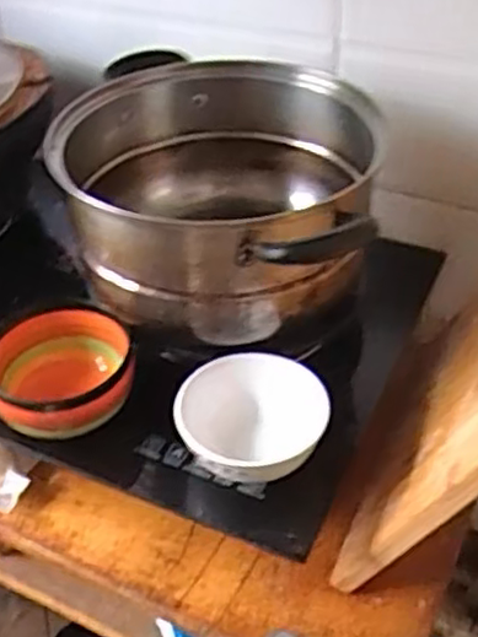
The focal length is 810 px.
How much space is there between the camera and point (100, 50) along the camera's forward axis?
36.97 inches

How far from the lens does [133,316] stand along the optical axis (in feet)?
2.109

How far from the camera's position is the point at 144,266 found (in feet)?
1.954

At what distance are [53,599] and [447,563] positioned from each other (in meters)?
0.404

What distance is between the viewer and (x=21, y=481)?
72.3 centimetres

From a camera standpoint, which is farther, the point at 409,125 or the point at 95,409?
the point at 409,125

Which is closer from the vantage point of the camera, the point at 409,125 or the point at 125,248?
the point at 125,248

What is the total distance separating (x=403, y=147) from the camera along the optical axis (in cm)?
82.0

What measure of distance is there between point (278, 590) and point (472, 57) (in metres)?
0.488

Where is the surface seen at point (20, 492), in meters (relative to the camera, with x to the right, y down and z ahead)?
(-0.195, 0.155, 0.721)

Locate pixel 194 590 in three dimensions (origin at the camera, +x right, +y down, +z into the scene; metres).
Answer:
(-0.037, 0.220, 0.666)

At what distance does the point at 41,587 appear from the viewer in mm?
846

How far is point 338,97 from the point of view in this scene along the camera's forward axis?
69.4 cm

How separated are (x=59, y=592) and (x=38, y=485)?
0.160 metres

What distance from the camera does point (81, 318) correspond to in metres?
0.698

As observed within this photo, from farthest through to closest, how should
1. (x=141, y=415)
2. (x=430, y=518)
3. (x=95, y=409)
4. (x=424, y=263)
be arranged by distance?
(x=424, y=263), (x=141, y=415), (x=95, y=409), (x=430, y=518)

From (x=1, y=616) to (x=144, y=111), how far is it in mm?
979

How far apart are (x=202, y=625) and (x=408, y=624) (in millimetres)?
161

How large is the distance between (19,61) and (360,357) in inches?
18.31

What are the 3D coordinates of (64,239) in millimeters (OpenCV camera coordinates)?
(-217, -98, 993)

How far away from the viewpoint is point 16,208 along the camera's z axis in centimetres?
98.9

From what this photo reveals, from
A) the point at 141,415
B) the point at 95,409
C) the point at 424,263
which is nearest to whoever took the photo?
the point at 95,409

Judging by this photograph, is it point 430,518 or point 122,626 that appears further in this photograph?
point 122,626
